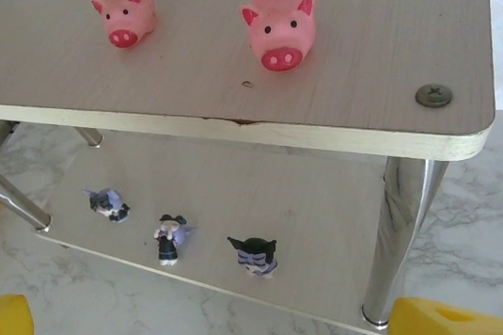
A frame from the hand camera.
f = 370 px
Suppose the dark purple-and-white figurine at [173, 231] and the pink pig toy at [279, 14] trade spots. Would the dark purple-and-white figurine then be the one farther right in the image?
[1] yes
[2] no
[1] yes

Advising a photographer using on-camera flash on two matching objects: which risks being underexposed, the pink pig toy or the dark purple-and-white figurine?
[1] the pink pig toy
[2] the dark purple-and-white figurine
[2] the dark purple-and-white figurine

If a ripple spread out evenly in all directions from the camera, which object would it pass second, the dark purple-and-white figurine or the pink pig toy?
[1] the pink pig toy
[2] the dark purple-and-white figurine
[2] the dark purple-and-white figurine

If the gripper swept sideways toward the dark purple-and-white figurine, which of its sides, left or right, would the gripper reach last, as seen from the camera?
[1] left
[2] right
[1] left

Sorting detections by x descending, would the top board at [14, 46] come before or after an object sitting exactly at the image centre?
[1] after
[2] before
[1] after

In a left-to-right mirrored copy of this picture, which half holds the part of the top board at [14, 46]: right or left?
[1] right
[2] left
[1] right

